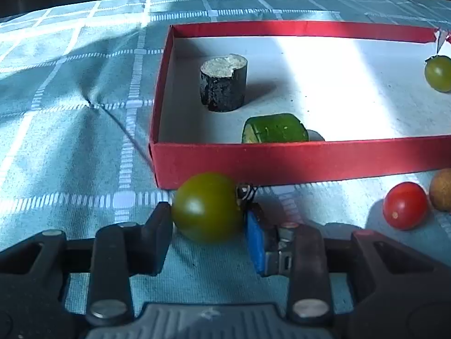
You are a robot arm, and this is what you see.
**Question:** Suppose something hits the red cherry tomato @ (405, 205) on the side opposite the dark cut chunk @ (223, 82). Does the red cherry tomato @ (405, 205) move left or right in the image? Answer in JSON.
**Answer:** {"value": "left"}

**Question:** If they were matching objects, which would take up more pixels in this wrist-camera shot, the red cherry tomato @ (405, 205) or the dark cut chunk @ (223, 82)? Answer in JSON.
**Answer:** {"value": "the red cherry tomato"}

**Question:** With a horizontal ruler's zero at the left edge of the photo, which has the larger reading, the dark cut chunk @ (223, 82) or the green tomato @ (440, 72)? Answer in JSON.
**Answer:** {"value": "the green tomato"}

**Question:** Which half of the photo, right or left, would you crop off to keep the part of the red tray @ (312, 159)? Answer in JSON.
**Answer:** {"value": "left"}

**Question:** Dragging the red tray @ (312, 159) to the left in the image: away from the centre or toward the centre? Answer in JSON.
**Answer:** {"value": "toward the centre"}

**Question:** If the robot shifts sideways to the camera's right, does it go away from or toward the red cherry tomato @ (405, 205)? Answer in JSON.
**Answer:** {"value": "toward"}

